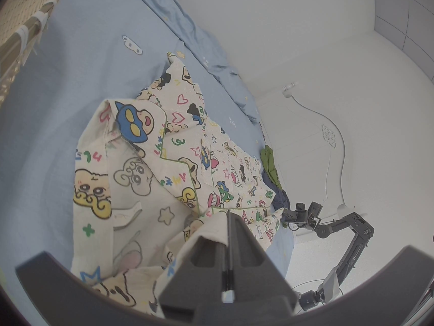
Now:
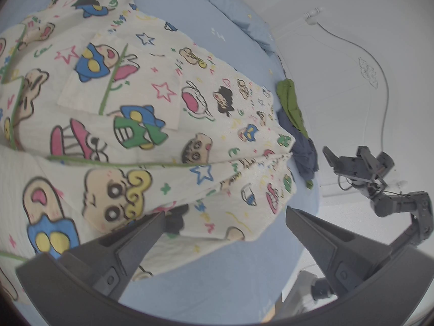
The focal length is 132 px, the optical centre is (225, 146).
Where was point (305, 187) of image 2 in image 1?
[282, 225]
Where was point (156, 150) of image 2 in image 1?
[230, 202]
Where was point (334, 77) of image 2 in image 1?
[302, 141]
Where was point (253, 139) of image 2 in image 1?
[253, 194]
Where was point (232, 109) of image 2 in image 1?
[245, 178]
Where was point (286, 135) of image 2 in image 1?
[270, 190]
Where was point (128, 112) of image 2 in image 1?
[219, 185]
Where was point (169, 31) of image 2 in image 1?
[222, 133]
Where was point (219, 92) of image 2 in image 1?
[240, 169]
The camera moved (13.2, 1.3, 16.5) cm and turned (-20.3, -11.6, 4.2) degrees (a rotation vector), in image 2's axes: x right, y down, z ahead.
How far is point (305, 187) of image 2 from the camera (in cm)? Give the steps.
Match in image 1: (282, 225)
Lens distortion: too large to triangulate
Depth by eye ≈ 48.4 cm
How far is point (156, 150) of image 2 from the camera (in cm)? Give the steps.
Match in image 1: (230, 202)
Lens distortion: too large to triangulate
Depth by eye ≈ 11.1 cm
